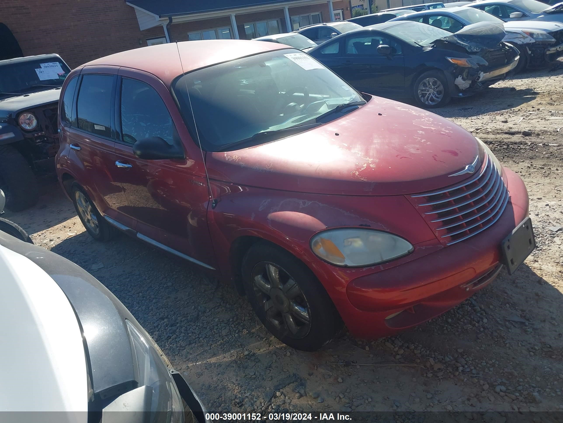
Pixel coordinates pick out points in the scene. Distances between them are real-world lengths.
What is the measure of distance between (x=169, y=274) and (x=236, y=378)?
1.63 meters

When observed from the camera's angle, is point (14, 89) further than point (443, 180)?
Yes

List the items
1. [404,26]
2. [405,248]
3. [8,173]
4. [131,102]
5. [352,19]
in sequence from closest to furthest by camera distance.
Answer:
[405,248] < [131,102] < [8,173] < [404,26] < [352,19]

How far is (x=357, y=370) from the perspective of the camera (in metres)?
2.65

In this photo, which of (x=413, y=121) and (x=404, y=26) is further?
(x=404, y=26)

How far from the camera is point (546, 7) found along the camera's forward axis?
11742 mm

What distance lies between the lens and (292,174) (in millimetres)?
2607

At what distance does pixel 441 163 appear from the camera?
2.57 m

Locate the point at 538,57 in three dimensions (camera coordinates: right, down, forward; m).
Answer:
(5.45, -3.25, 9.45)

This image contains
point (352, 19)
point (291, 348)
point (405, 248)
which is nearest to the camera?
point (405, 248)

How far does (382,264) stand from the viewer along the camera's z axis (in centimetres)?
229

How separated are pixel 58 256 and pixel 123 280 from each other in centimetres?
201

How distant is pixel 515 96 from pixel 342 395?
7.34m

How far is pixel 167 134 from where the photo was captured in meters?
3.24

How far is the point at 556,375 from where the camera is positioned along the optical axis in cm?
237

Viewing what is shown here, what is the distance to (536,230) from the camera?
3.69 metres

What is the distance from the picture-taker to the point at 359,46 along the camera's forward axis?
29.4 ft

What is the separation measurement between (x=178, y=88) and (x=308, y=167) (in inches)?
48.8

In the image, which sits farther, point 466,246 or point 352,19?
point 352,19

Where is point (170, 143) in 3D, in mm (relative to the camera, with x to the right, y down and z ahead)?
(-794, -485, 3203)

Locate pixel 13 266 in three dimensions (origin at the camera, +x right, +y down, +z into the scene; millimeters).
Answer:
(-1073, 219, 1789)

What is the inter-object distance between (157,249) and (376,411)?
7.24 ft

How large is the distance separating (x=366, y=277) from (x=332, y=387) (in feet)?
2.41
